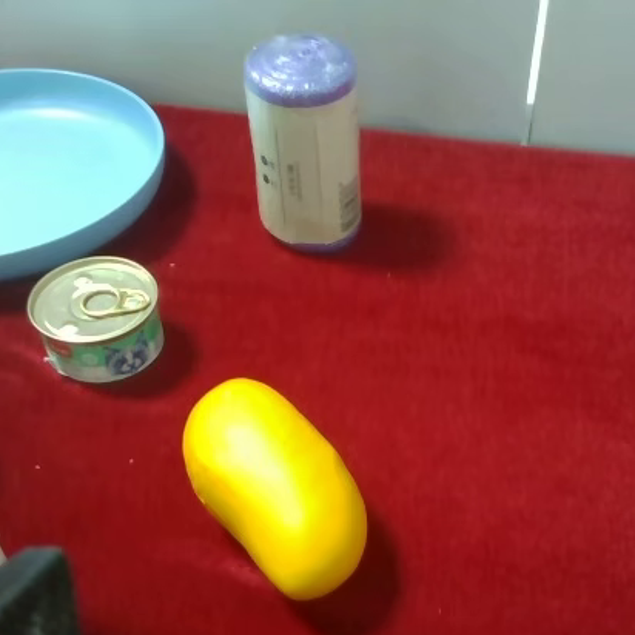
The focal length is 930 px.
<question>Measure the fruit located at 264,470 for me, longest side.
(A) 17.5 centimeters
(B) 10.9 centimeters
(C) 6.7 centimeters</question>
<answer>B</answer>
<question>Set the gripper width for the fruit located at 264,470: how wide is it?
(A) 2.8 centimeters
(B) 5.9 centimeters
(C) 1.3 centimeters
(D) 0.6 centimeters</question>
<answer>B</answer>
